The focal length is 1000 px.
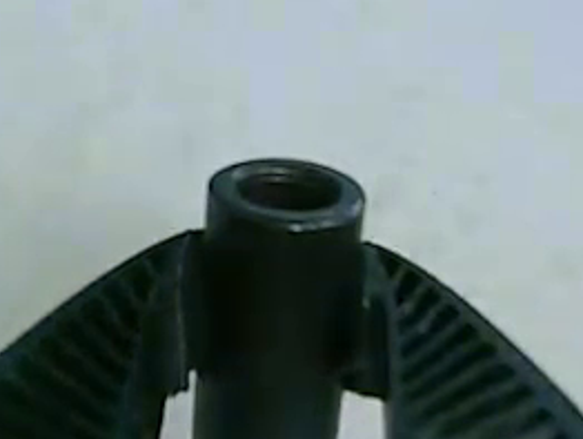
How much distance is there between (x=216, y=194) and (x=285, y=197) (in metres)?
0.013

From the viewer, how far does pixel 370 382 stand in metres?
0.128

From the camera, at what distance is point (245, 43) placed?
305 millimetres

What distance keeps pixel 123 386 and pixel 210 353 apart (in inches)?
1.14

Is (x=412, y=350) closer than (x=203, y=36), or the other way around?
(x=412, y=350)

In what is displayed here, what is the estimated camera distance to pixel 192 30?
0.998 ft

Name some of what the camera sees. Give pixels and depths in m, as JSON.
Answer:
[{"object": "sleeve", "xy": [281, 328], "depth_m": 0.128}]

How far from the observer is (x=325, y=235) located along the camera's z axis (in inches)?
4.88

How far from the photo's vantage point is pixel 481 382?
0.105 m

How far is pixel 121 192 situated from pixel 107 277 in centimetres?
13.6

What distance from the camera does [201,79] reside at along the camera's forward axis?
0.292m

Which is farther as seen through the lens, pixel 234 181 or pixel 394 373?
pixel 234 181

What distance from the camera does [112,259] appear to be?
247 millimetres

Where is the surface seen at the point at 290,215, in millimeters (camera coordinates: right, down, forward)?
(0, -1, 124)

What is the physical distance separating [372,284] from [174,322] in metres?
0.025

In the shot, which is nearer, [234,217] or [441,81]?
[234,217]

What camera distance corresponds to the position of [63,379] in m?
0.105

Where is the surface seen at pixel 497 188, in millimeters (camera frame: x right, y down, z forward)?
(59, -9, 287)
